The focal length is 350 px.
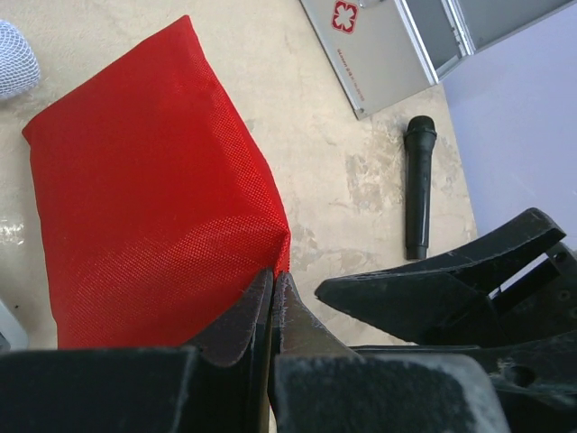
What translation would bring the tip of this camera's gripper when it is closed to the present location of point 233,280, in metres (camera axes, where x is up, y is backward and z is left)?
(-0.003, -0.010, 0.019)

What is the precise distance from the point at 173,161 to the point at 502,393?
0.18 m

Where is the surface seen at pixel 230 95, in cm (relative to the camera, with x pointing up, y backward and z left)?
(12.6, -35.5, 6.5)

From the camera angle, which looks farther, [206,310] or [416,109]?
[416,109]

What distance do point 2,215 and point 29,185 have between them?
0.03 metres

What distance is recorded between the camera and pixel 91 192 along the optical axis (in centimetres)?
20.1

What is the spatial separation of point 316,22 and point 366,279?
396 mm

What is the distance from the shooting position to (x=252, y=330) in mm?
84

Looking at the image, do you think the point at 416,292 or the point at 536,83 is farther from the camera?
the point at 536,83

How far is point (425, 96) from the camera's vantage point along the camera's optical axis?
66.2 cm

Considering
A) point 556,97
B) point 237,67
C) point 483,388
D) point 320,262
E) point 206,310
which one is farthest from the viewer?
point 556,97

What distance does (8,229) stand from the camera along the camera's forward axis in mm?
220

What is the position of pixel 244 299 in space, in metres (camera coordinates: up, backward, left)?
(-0.024, -0.108, 0.015)

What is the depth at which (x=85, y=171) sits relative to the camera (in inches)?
8.17

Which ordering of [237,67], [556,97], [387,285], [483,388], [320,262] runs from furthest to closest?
[556,97] → [320,262] → [237,67] → [387,285] → [483,388]

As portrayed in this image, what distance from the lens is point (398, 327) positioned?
0.654 feet

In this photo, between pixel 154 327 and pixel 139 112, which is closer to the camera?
pixel 154 327

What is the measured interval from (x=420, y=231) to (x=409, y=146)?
5.53 inches

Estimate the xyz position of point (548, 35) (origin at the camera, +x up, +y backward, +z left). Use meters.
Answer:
(0.325, -0.616, -0.451)

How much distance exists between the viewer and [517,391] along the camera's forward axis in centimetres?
12.3

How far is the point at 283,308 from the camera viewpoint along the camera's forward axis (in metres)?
0.10

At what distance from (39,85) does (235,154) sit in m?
0.17

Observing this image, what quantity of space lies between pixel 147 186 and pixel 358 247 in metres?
0.32

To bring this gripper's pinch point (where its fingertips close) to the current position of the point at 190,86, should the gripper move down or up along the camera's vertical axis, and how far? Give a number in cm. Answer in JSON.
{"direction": "up", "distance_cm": 10.0}

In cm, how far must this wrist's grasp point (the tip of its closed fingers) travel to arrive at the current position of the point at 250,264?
1.4

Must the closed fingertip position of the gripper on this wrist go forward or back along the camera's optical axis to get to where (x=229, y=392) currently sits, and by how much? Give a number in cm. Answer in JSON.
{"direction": "back", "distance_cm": 10.0}

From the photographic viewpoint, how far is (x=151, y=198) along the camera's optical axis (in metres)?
0.18
